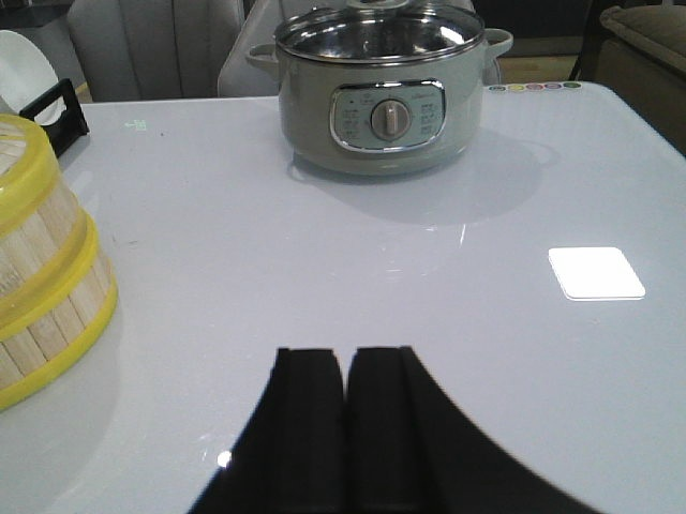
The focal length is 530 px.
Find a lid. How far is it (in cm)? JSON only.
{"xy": [415, 27], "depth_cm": 60.7}
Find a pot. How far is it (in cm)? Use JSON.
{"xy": [382, 86], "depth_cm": 52.4}
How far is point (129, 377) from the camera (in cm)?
39.6
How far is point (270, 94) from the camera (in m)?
0.943
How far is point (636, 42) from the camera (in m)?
1.388
